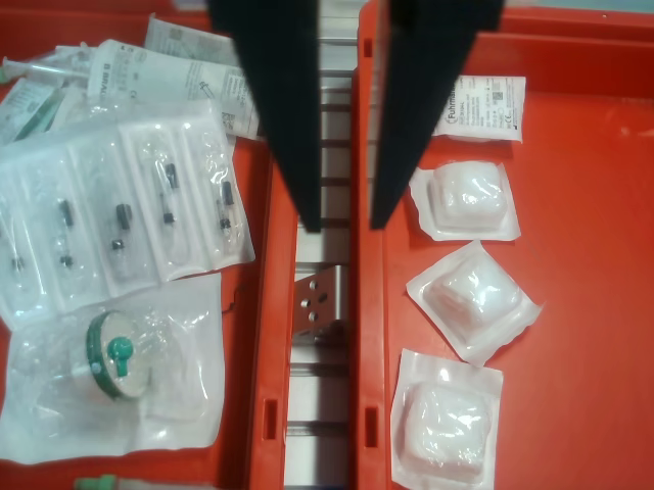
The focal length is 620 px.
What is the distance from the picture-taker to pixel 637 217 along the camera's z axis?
1.648 feet

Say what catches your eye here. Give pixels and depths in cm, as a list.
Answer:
- bandages (471,299): 42.4 cm

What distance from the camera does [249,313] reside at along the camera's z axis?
0.45 meters

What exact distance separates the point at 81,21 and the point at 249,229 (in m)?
0.22

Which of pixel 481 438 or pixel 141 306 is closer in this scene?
pixel 481 438

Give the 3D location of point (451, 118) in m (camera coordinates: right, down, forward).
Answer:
(0.102, -0.099, 0.515)

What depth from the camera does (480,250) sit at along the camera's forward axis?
458 millimetres

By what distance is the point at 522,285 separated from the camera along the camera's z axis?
18.40 inches

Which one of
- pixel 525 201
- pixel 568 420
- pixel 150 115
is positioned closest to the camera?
pixel 568 420

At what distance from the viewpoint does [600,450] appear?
0.41 meters

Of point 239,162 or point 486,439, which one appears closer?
point 486,439

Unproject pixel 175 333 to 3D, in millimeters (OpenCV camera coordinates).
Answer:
(-101, 63, 416)

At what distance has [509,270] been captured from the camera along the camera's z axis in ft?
1.55

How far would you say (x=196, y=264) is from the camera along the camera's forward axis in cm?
45.1

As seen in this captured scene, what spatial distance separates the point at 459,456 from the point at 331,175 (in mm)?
241

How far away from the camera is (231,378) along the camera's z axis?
1.388 feet

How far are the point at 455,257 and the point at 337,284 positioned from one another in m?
0.10

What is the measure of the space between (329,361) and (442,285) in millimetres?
96
